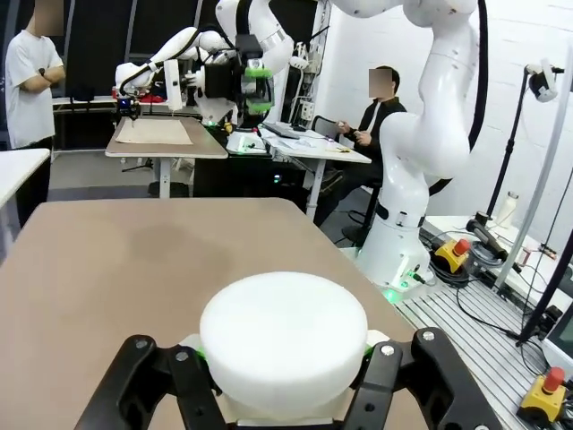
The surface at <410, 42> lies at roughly 2801 millimetres from the camera.
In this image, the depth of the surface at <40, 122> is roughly 1501 millimetres.
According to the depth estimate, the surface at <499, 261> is 832 millimetres from the camera.
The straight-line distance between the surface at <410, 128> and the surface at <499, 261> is 547 millimetres.
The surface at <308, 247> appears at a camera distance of 584 millimetres.
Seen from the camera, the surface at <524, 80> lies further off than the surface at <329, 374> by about 947 millimetres.
